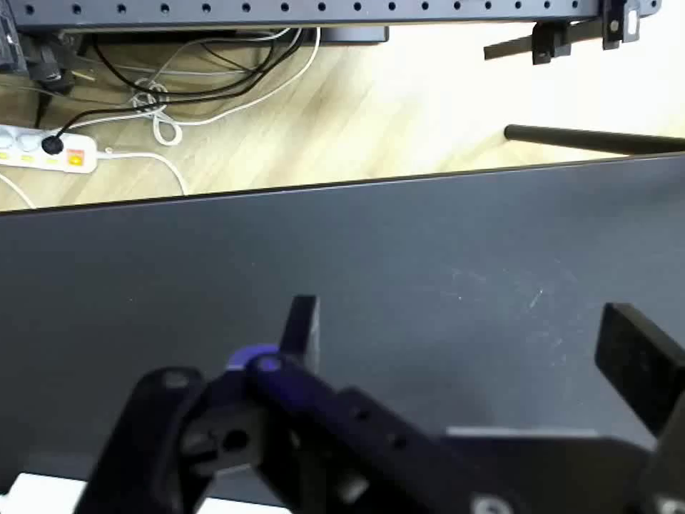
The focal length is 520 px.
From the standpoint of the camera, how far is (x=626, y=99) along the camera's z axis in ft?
4.558

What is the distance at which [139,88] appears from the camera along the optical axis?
108.9 cm

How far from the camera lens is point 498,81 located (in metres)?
1.291

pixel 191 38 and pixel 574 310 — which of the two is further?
pixel 191 38

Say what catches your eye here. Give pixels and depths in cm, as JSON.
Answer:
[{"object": "adapter", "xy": [43, 492], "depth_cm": 46.4}]

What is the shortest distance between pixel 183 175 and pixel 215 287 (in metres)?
0.773

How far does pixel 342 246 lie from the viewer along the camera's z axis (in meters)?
0.492

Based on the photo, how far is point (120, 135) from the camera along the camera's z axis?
112.2 centimetres

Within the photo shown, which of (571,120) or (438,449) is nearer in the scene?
(438,449)

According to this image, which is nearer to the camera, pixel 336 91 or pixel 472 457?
pixel 472 457

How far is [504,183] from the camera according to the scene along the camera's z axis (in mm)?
516

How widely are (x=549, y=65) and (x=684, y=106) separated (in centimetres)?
46.1

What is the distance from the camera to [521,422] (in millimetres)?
612

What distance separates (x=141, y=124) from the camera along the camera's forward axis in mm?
1127

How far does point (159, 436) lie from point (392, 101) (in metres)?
1.230

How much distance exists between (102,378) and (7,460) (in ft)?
0.357

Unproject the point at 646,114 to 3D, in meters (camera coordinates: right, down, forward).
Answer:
(0.842, -0.394, 1.418)

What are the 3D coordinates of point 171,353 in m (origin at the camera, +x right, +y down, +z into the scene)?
(-0.155, 0.088, 0.482)
